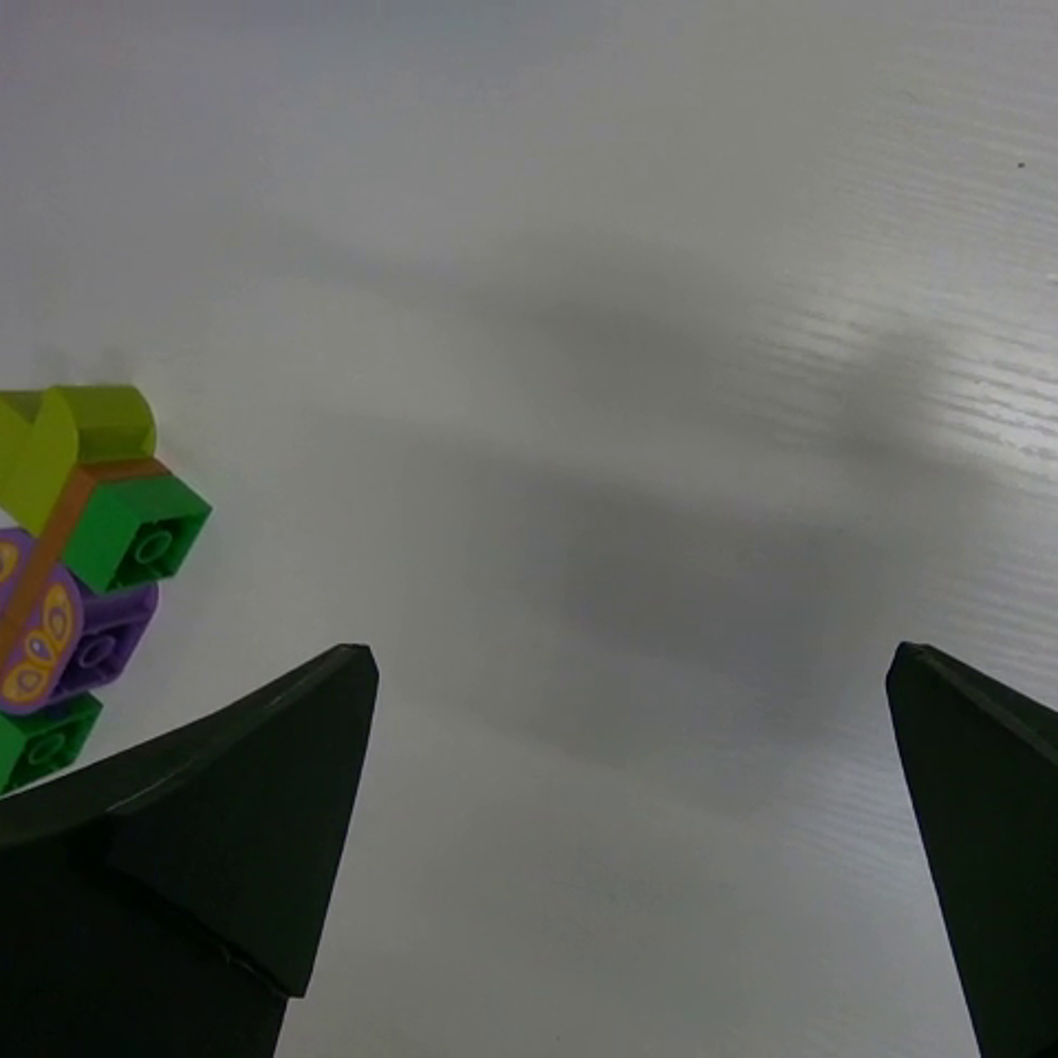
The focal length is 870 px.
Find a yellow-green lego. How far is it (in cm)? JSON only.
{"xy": [29, 435], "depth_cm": 27.0}
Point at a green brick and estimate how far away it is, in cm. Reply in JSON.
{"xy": [133, 538], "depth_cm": 27.4}
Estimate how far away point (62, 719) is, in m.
0.305
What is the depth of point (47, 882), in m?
0.067
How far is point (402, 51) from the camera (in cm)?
25.0
